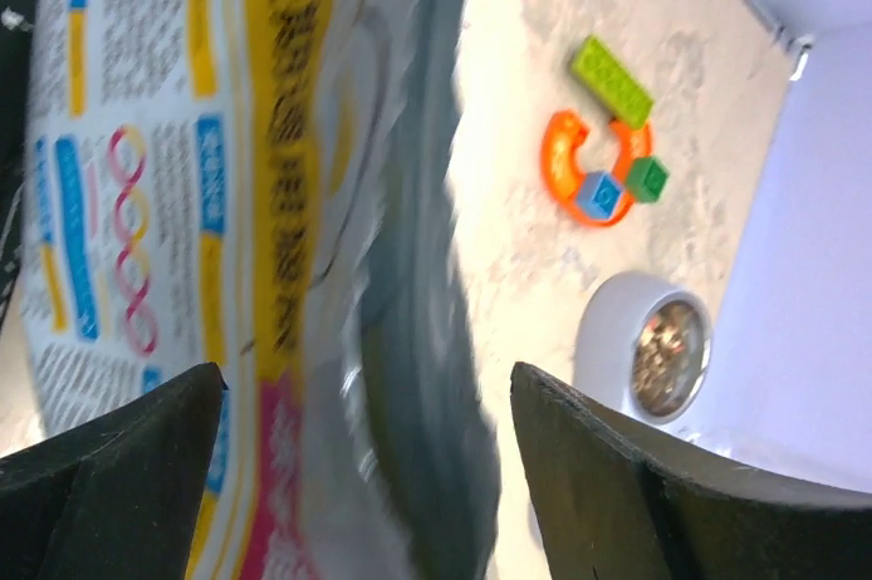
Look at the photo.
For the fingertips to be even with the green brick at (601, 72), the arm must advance 390 millimeters.
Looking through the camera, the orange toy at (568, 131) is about 474 millimeters away.
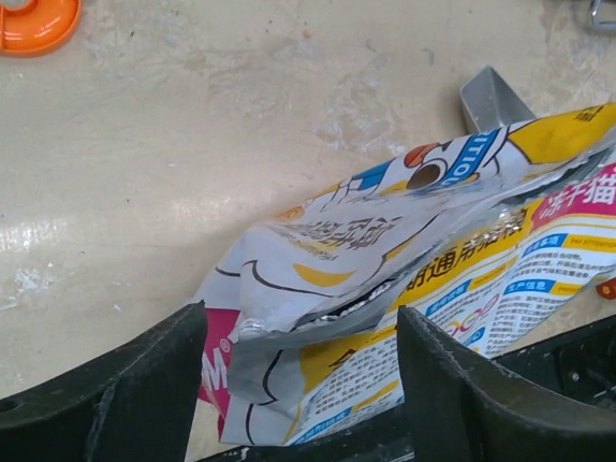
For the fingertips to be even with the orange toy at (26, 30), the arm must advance 257 millimeters.
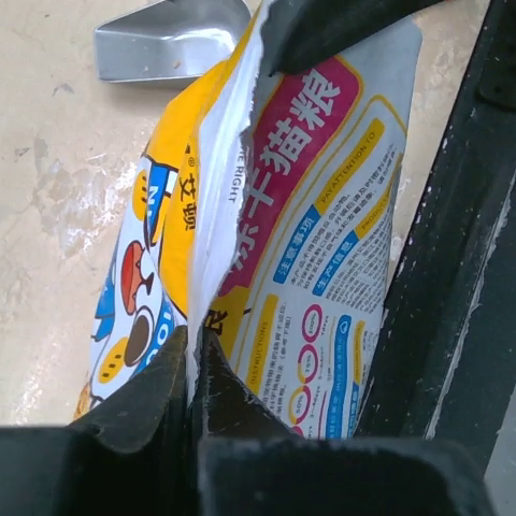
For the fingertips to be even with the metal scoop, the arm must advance 347 millimeters.
